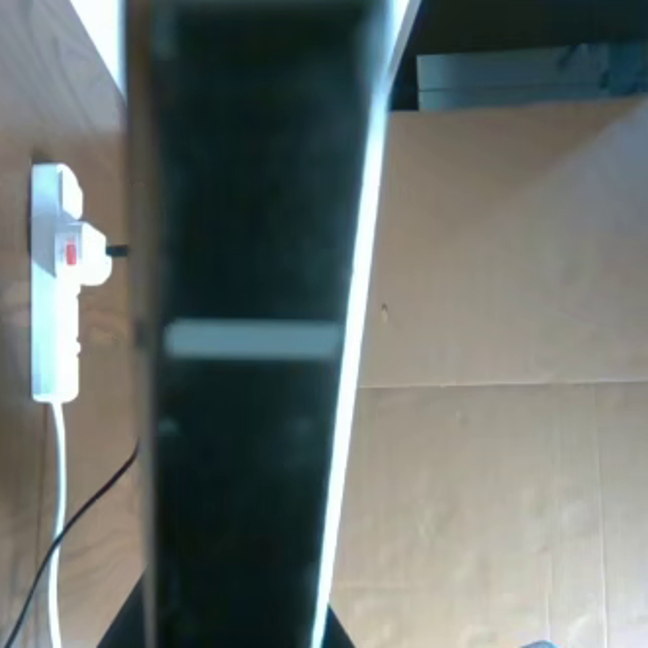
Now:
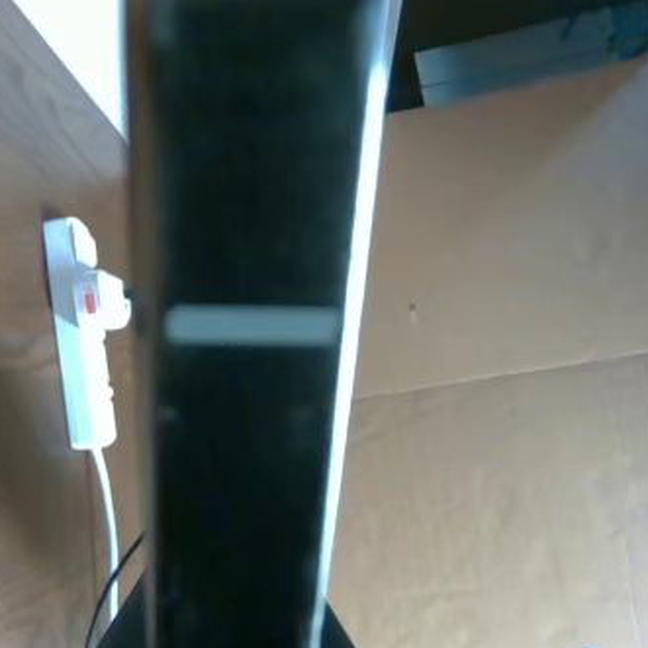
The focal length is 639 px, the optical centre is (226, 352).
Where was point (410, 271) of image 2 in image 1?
[387, 271]
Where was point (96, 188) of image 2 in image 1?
[89, 138]
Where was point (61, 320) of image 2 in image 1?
[38, 267]
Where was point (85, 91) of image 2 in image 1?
[89, 36]
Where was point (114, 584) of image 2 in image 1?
[60, 543]
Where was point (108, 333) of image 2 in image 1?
[84, 288]
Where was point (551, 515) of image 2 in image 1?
[486, 526]
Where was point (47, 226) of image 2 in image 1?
[37, 169]
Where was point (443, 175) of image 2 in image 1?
[433, 181]
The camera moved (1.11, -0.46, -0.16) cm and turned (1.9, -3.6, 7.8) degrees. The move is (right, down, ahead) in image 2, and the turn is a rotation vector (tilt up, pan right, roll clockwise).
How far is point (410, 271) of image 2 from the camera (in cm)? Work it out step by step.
Match in image 1: (387, 271)
Lens distortion: small
Corrected for the turn = (387, 271) rotated by (-1.9, 3.6, -7.8) degrees = (418, 267)
Disparity in x = 418 - 410 = 8 px, too small to triangulate
Estimated depth ≈ 93.1 cm
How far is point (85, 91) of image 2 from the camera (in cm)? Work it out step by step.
Match in image 1: (89, 36)
Lens distortion: small
Corrected for the turn = (89, 36) rotated by (-1.9, 3.6, -7.8) degrees = (93, 84)
Disparity in x = 93 - 85 = 8 px, too small to triangulate
Estimated depth ≈ 74.3 cm
